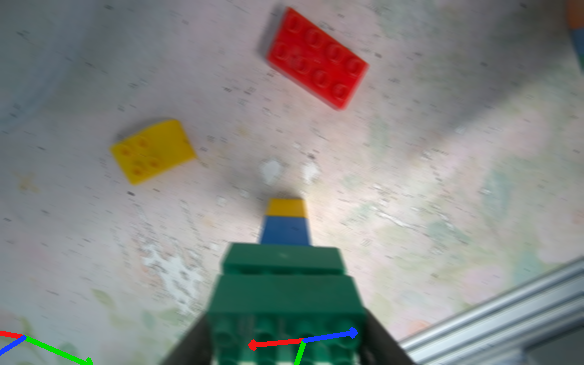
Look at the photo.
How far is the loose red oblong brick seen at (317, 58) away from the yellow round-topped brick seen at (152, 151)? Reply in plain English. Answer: The distance separating the loose red oblong brick seen at (317, 58) and the yellow round-topped brick seen at (152, 151) is roughly 140 millimeters.
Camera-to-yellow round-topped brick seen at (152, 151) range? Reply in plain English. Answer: The z-distance from the camera to the yellow round-topped brick seen at (152, 151) is 161 millimeters.
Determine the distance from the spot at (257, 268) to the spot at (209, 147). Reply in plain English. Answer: The 3D distance between the spot at (257, 268) and the spot at (209, 147) comes to 130 millimeters.
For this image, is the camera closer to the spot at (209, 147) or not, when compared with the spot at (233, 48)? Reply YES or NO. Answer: NO.
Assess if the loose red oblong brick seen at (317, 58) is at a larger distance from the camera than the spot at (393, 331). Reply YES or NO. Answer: NO.
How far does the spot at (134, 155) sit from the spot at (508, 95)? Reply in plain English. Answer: Measured in 3D, the distance from the spot at (508, 95) to the spot at (134, 155) is 298 millimeters.
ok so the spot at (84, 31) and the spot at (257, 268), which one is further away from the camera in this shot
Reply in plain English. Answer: Depth comparison of the spot at (84, 31) and the spot at (257, 268): the farther is the spot at (84, 31).
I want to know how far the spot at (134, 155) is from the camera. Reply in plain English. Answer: The z-distance from the camera to the spot at (134, 155) is 163 millimeters.
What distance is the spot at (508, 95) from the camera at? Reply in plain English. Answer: The z-distance from the camera to the spot at (508, 95) is 161 millimeters.
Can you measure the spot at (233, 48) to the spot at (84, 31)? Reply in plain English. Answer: The spot at (233, 48) and the spot at (84, 31) sit about 110 millimeters from each other.
